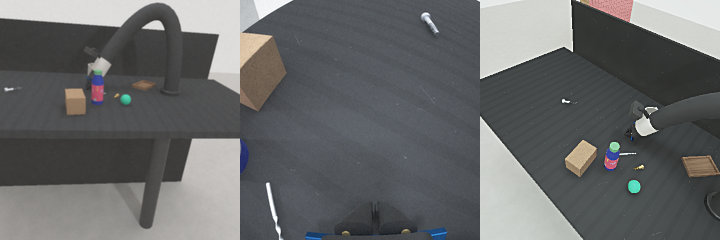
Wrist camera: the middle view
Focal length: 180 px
From the camera, how far is the surface at (420, 105)? Roughly is fine. Use a full sentence.
=> In camera coordinates, the surface at (420, 105) has a depth of 19cm.
As seen in the photo, which lies farther from the camera: the surface at (440, 0) or the box at (244, 67)? Use a full sentence.
=> Between the surface at (440, 0) and the box at (244, 67), the more distant from the lens is the surface at (440, 0).
What's the range from the camera to the surface at (462, 167)? Roughly is fine. Use a full sentence.
=> The picture puts the surface at (462, 167) at a depth of 15cm.
Order the surface at (419, 161) and the surface at (406, 99) by distance to the camera: which is closest? Use a full sentence.
=> Of the surface at (419, 161) and the surface at (406, 99), the camera is closer to the surface at (419, 161).
The surface at (441, 53) — depth? Roughly is fine. Use a full sentence.
=> The surface at (441, 53) has a depth from the camera of 24cm.
Depth of the surface at (410, 53) from the viewer? Roughly is fine. Use a full sentence.
=> In this image, the depth of the surface at (410, 53) is roughly 23cm.
